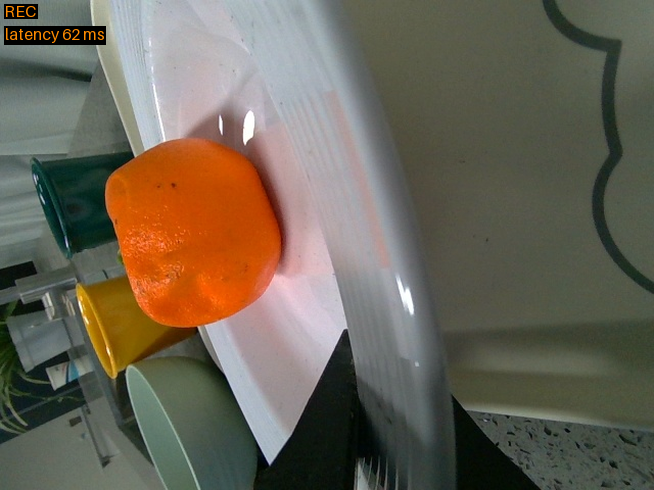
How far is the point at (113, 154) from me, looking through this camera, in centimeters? 31.8 cm.
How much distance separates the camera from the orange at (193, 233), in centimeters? 13.5 cm.
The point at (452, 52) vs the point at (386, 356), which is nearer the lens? The point at (386, 356).
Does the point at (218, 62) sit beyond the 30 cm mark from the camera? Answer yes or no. No.
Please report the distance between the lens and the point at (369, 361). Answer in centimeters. 7.2 cm.
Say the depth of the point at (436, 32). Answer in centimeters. 10.4 cm.
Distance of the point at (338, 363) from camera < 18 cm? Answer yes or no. Yes.
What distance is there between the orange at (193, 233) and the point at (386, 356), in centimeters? 9.1 cm.
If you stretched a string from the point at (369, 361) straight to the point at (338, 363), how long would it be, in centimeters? 1.4 cm.
